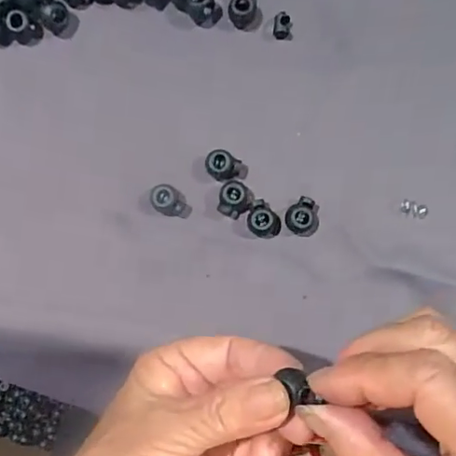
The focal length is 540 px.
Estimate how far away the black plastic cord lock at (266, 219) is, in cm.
30.2
